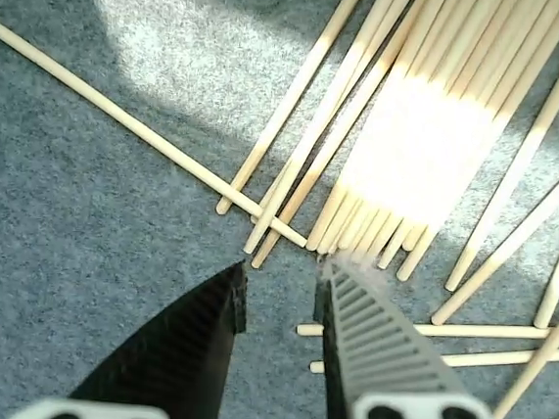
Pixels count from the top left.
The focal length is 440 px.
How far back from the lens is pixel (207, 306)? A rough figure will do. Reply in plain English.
Seen from the camera, pixel (207, 306) lies at a depth of 11 cm.

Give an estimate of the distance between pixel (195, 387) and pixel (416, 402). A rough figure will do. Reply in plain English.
Pixel (416, 402) lies at a distance from pixel (195, 387) of about 4 cm.

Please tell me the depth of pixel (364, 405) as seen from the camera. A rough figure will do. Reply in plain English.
The camera sees pixel (364, 405) at a depth of 7 cm.

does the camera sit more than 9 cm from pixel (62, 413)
no

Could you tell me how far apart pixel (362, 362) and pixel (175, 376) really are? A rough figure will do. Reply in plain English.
The distance from pixel (362, 362) to pixel (175, 376) is 4 cm.

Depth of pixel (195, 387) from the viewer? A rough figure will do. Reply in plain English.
The scene depth at pixel (195, 387) is 9 cm.

